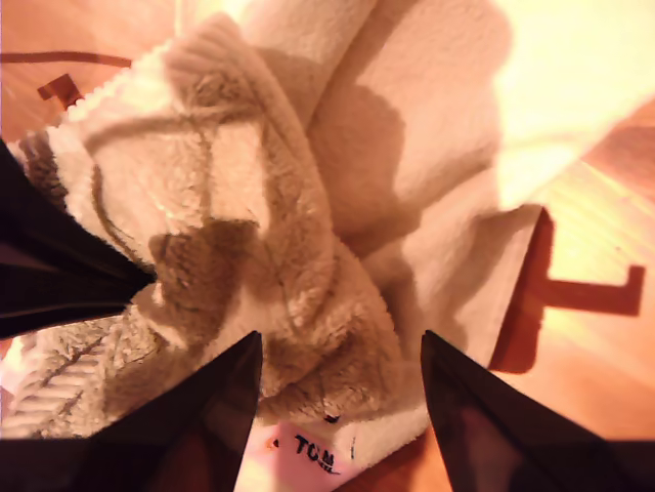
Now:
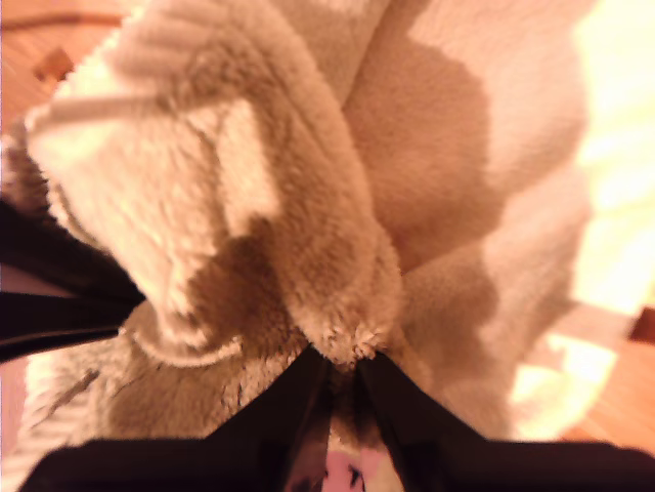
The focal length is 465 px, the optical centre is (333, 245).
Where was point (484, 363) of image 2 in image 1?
[408, 333]
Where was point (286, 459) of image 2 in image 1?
on the gripper
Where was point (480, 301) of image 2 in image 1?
[406, 285]
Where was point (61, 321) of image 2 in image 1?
[57, 290]
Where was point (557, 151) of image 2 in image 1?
[462, 169]
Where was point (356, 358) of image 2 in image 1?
moved
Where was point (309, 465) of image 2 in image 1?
on the gripper
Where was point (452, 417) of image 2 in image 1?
on the gripper
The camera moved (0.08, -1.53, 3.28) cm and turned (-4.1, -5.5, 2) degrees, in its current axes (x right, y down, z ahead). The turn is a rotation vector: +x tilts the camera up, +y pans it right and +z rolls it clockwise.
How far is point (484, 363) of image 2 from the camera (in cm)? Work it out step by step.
Match in image 1: (408, 333)
Lens distortion: small
Without the rotation = (408, 333) rotated by (4.1, 5.5, -2) degrees = (456, 297)
Shift in y = 297 - 363 = -66 px
Pixels from centre = 297 - 245 = 52 px
Depth = (focal length · move down - pixels from centre · move ahead) / shift = (465 · (-1.53) - 52 · 3.28) / (-66) = (-711.45 - 170.56) / (-66) = -882.01 / (-66) = 13.4 cm
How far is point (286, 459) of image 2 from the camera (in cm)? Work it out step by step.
Match in image 1: it moves with the camera, so can't triangulate
Depth ≈ 7.1 cm
